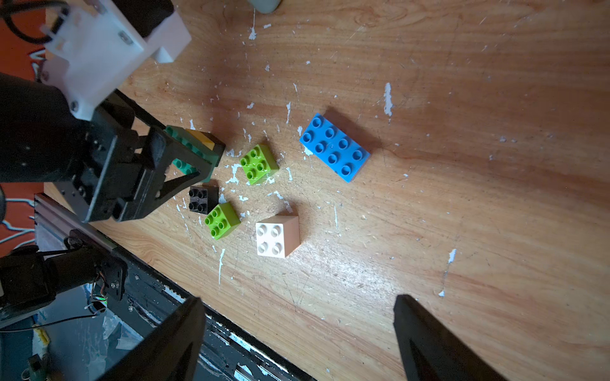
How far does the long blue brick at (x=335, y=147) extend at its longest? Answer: Approx. 2.5 inches
